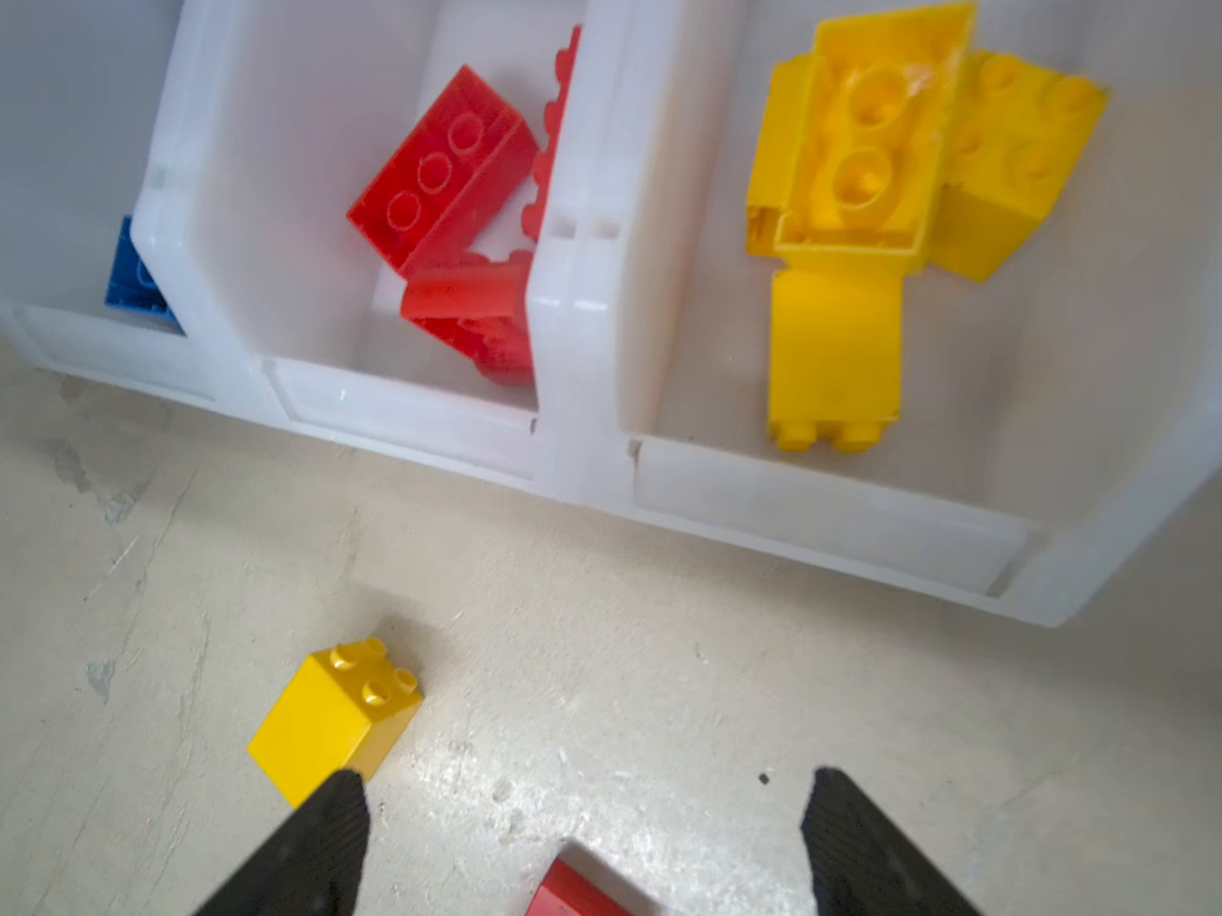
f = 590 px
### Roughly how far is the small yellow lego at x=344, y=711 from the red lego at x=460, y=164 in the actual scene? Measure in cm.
18 cm.

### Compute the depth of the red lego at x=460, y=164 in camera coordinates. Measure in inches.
8 in.

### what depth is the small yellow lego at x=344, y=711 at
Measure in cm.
19 cm.

